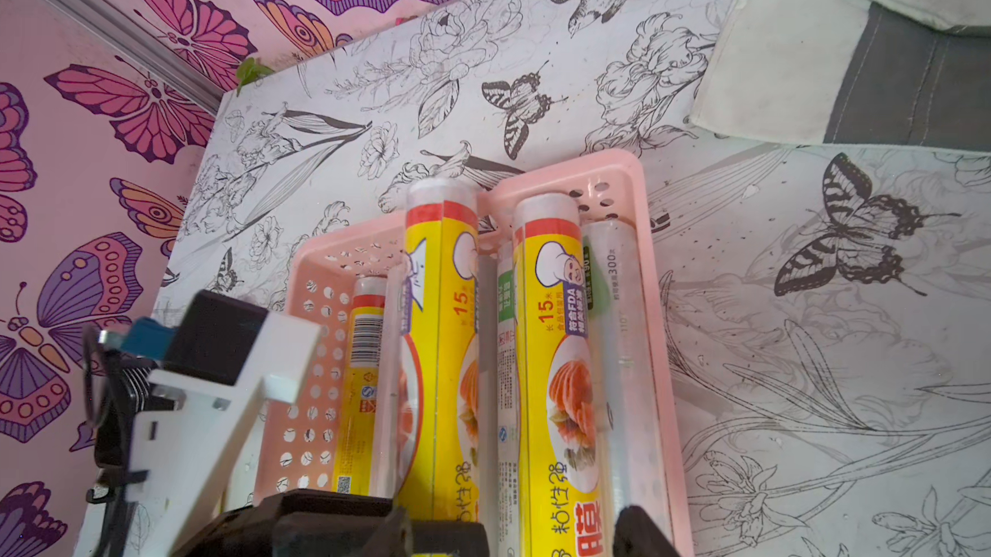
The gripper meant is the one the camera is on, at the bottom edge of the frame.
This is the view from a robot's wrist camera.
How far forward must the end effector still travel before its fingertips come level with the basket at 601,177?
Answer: 156 mm or so.
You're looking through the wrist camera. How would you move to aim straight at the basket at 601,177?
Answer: Move the gripper 46 mm to the right and 57 mm up.
